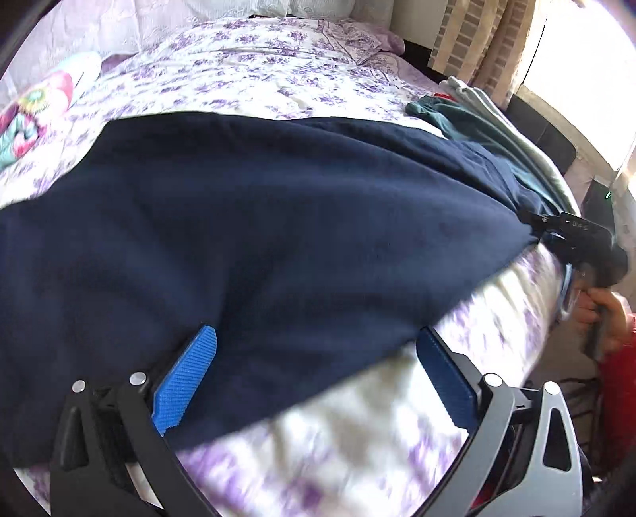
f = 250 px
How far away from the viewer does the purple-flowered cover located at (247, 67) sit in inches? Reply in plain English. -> It's roughly 15.2 inches from the lens.
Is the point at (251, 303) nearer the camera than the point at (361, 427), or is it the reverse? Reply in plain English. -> That would be the point at (361, 427).
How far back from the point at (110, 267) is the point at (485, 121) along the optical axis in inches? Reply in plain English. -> 8.3 inches, approximately.
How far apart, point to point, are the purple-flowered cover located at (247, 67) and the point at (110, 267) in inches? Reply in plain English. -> It's about 20.0 inches.
